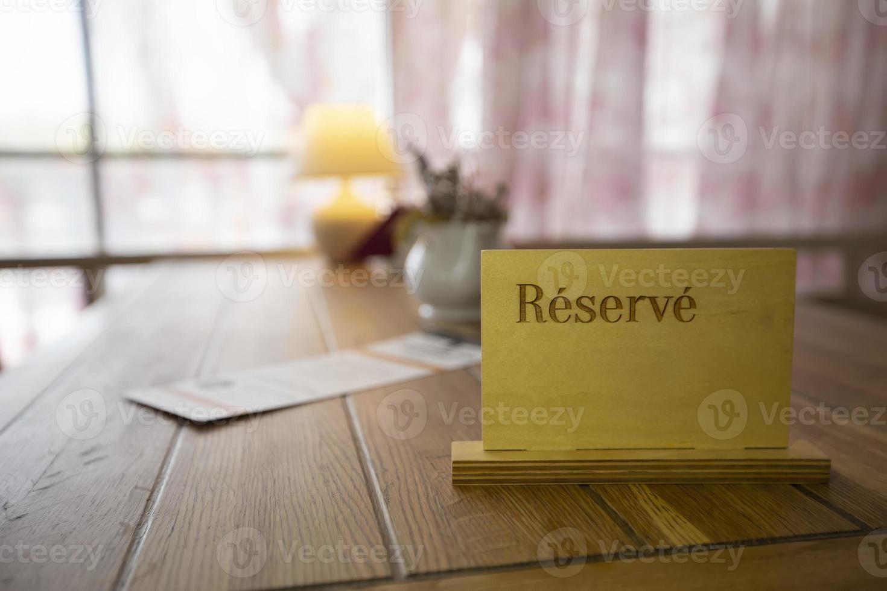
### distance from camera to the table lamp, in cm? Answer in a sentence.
I'd estimate 144.2cm.

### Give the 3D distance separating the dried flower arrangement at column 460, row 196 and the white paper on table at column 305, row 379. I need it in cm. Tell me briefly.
Somewhere around 29.6cm.

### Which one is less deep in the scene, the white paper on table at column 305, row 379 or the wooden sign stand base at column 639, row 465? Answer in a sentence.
The wooden sign stand base is the nearer one.

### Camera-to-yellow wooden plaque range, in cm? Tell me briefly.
Somewhere near 49.0cm.

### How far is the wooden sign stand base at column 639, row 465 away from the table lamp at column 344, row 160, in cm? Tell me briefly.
About 103.8cm.

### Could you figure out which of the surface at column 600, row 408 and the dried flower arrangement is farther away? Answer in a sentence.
The dried flower arrangement lies farther out.

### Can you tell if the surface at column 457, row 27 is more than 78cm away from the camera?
Yep

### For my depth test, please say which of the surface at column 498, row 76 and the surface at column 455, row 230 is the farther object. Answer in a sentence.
My answer is the surface at column 498, row 76.

